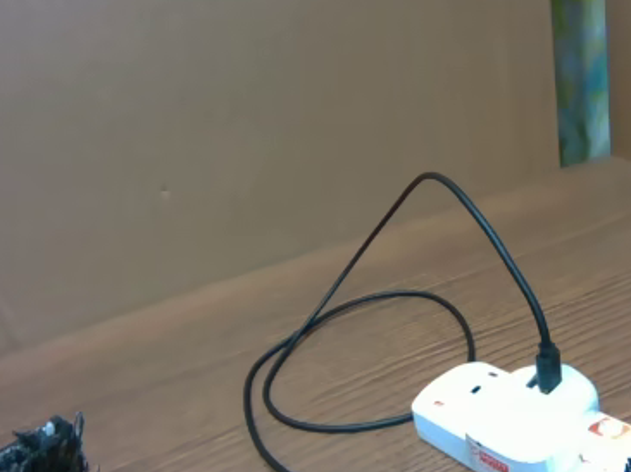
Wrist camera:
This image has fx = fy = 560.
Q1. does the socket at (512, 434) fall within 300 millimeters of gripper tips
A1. Yes.

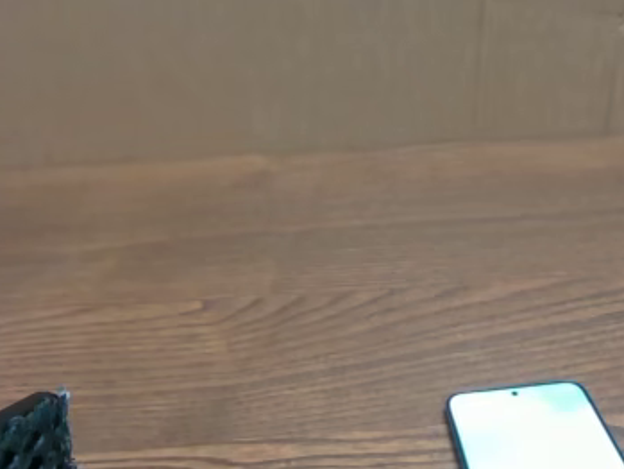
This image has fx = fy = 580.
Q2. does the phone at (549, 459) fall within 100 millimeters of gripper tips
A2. No.

